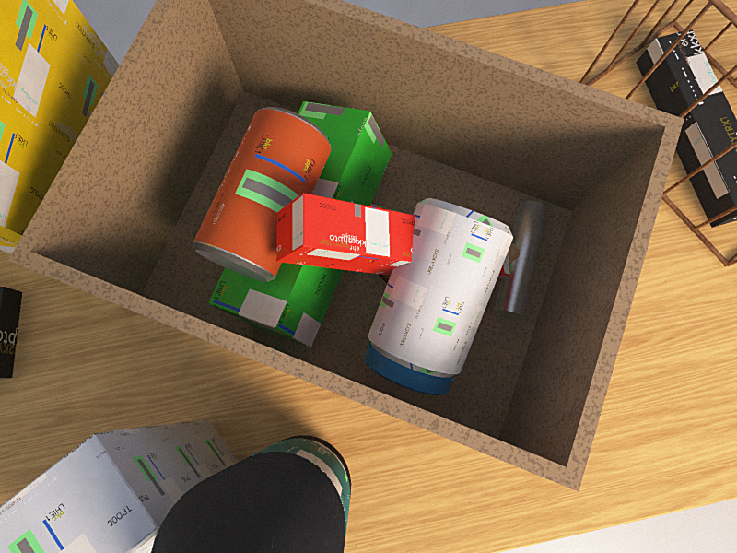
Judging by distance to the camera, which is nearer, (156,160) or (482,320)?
(156,160)

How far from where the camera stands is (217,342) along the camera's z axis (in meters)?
0.327

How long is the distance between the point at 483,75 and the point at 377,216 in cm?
13.0

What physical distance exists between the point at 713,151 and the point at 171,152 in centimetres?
50.1

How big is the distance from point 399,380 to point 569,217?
263 millimetres

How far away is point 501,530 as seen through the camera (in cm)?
46.1

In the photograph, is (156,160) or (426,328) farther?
(156,160)

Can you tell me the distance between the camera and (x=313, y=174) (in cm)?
40.6

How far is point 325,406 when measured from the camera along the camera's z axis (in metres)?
0.483

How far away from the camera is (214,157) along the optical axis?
1.756 ft

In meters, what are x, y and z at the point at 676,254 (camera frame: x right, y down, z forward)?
(0.304, -0.021, 0.520)

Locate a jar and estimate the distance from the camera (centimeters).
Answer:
[437,297], 37.5 centimeters

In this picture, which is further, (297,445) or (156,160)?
(156,160)

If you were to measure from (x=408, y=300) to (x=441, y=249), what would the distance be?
4.4cm

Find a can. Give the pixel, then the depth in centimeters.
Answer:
(262,191), 38.0 centimeters

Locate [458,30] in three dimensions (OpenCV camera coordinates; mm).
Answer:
(98, -268, 575)

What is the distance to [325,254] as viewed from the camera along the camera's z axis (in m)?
0.362

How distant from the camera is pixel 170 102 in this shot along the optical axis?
43.0 centimetres

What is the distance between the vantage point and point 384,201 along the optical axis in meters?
0.526
